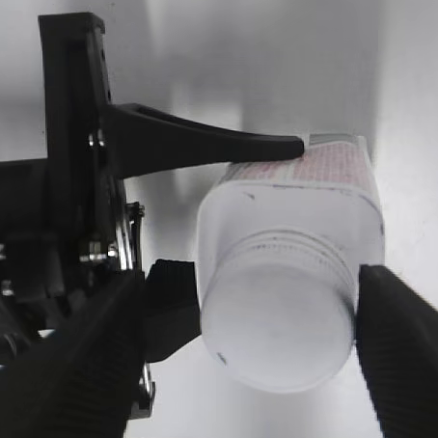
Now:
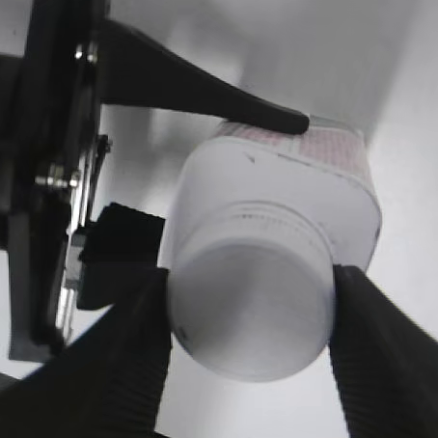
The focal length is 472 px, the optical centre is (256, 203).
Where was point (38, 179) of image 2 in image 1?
[81, 258]
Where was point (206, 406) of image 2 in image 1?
[297, 430]
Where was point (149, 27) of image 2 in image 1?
[151, 96]
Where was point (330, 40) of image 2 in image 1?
[312, 60]
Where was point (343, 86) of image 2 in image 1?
[337, 97]
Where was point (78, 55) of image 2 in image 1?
[91, 143]
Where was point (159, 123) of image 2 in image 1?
[181, 177]
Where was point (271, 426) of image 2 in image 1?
[365, 436]
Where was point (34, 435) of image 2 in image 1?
on the gripper
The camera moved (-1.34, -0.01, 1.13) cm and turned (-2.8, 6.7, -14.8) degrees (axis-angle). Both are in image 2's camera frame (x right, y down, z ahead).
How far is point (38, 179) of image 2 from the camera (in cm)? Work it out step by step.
In image 1: (81, 258)
Lens distortion: small
Without the rotation = (81, 258) rotated by (2.8, -6.7, 14.8) degrees = (10, 181)
Disparity in x = 10 − 38 = -28 px
Pixels from centre = 10 − 256 = -246 px
Depth = (focal length × move right − pixels from centre × move ahead) / disparity = (472 × (-1.34) − (-246) × 1.13) / (-28) = (-632.48 − (-277.98)) / (-28) = -354.5 / (-28) = 12.7 cm
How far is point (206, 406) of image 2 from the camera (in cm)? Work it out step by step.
In image 1: (297, 430)
Lens distortion: small
Without the rotation = (297, 430) rotated by (2.8, -6.7, 14.8) degrees = (187, 399)
Disparity in x = 187 − 206 = -19 px
Pixels from centre = 187 − 256 = -69 px
Depth = (focal length × move right − pixels from centre × move ahead) / disparity = (472 × (-1.34) − (-69) × 1.13) / (-19) = (-632.48 − (-77.97)) / (-19) = -554.51 / (-19) = 29.2 cm
